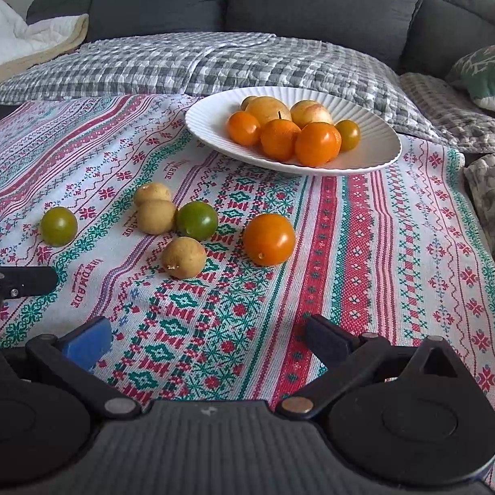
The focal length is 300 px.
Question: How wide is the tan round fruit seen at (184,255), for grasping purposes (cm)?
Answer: About 2.5 cm

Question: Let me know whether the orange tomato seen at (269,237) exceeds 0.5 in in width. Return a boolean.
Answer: True

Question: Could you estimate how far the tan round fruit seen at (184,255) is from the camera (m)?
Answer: About 0.170 m

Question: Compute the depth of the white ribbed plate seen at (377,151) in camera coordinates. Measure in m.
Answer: About 0.233 m

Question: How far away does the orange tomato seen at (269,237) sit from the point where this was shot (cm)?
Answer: About 17.3 cm

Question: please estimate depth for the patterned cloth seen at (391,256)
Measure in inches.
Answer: About 7.2 in

